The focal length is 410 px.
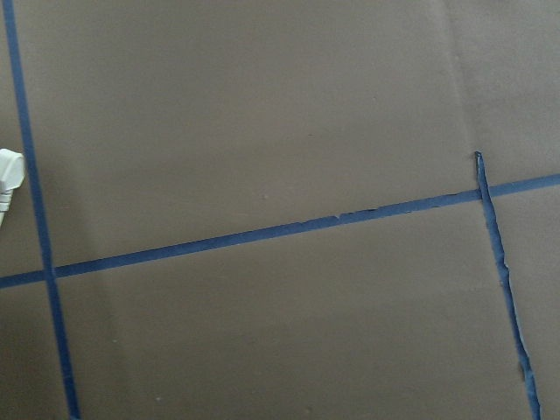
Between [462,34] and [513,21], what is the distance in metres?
0.052

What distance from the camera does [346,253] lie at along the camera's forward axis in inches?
15.20

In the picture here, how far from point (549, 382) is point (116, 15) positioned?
544mm

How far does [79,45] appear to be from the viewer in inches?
15.82

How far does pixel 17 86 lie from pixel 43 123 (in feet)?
0.156

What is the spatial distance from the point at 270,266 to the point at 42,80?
291mm

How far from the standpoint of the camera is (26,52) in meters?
0.403

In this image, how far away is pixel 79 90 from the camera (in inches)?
15.74

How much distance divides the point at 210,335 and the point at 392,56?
32.0cm

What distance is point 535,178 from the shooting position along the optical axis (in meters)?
0.384

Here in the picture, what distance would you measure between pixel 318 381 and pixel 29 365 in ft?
0.912

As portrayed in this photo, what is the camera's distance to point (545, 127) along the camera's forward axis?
387 mm

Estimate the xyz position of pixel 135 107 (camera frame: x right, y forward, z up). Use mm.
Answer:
(-142, 397, 103)

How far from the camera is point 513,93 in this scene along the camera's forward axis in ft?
1.276

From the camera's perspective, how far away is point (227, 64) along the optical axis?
1.302 ft

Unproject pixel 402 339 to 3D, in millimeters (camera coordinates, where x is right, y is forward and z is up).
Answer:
(115, 381, -119)

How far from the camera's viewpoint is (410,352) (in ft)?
1.249

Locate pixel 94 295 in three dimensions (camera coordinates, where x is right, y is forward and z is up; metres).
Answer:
(-0.179, 0.391, -0.080)
